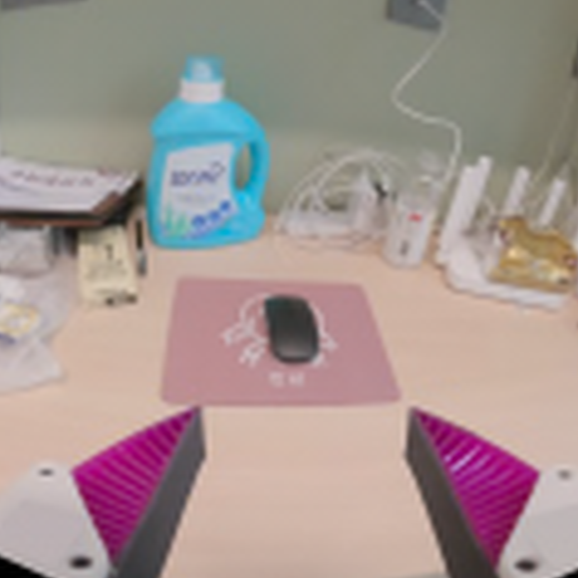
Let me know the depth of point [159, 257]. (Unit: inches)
24.1in
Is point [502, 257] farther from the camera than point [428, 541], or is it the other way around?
point [502, 257]
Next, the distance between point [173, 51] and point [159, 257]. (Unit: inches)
12.5in
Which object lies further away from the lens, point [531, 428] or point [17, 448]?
point [531, 428]
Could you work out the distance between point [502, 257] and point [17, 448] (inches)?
26.7in
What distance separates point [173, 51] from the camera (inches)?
22.3in
